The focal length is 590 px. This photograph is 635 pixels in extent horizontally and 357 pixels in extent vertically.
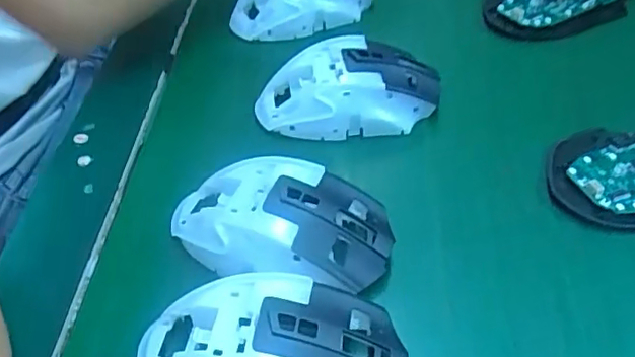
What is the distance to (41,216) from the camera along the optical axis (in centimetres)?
58.0

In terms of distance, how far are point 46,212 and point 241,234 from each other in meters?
0.376

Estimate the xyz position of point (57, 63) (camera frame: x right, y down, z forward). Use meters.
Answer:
(-0.273, -0.121, 0.605)

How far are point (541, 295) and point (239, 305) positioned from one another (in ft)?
0.484

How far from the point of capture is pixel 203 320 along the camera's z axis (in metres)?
0.257

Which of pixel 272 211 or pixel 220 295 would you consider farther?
pixel 272 211

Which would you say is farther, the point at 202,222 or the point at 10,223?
the point at 10,223

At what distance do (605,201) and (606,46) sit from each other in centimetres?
16.5

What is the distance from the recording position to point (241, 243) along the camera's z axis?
28.6 cm

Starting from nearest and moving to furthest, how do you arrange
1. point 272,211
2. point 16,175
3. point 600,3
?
point 272,211
point 600,3
point 16,175

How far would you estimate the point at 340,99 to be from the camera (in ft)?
1.186

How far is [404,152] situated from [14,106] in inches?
16.62

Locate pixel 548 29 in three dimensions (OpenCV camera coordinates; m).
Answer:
(0.163, -0.106, 0.444)

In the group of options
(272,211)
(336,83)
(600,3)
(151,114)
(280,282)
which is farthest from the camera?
(600,3)

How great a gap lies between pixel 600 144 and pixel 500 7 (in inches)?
5.96

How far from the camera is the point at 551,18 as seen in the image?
0.451 metres

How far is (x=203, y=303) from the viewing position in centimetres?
25.9

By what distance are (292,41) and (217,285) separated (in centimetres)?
25.5

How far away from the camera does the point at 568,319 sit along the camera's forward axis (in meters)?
0.289

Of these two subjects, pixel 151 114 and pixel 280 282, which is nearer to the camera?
pixel 280 282

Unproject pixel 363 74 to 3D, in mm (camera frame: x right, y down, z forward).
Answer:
(27, -63, 369)

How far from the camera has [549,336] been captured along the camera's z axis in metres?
0.283

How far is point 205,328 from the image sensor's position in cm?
25.5
